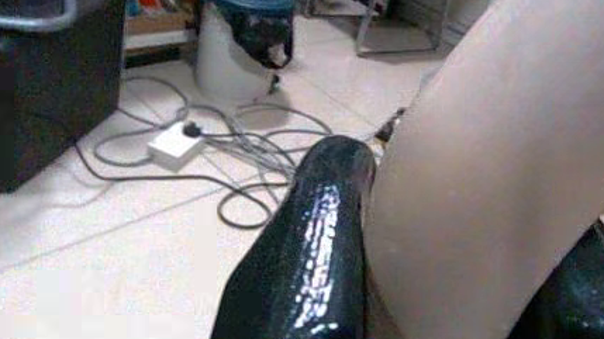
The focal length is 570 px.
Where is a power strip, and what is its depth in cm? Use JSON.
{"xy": [175, 146], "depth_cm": 114.9}
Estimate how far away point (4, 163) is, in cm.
93.2
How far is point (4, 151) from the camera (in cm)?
92.1
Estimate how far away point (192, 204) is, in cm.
106.6
